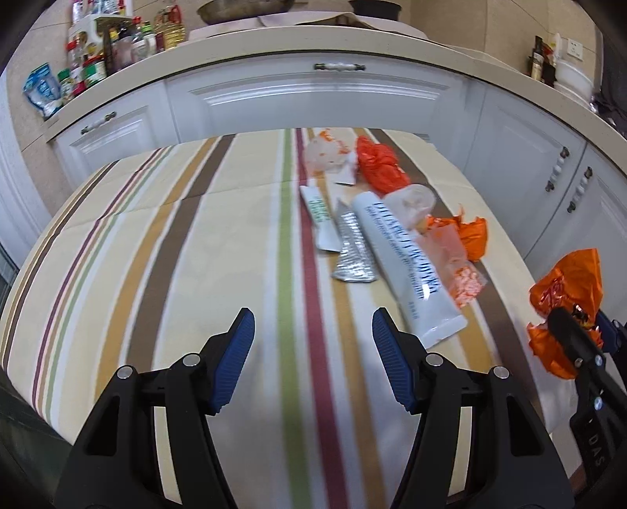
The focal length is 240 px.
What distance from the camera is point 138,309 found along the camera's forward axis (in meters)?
0.166

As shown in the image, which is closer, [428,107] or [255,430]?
[255,430]

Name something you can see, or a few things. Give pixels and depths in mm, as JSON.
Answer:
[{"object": "red-orange bag", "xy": [380, 165], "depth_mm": 242}, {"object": "small orange bag", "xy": [472, 235], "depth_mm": 173}, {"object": "white printed tube", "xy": [408, 266], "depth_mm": 160}, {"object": "small white tube", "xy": [319, 215], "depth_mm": 221}, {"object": "silver foil packet", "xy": [353, 251], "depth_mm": 191}, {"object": "striped tablecloth", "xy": [176, 243], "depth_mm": 218}]

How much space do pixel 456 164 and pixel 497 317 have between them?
2.294 feet

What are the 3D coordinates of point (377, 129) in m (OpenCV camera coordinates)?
(0.123, -0.244, 0.424)

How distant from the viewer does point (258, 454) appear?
10.2 centimetres

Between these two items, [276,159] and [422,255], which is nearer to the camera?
[422,255]

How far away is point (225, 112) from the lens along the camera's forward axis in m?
0.462

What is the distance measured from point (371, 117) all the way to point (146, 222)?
1.822ft

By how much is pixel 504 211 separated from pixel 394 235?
1.938 ft

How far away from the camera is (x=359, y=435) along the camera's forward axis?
0.364 feet

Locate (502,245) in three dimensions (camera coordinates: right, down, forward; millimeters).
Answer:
(208, -9, 209)

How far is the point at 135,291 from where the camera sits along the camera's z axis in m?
0.178

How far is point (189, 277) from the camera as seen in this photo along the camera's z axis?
190 mm

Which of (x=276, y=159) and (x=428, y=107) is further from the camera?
(x=428, y=107)

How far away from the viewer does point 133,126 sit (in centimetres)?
39.7

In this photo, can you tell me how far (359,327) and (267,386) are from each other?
74 millimetres

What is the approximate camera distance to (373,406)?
123 mm
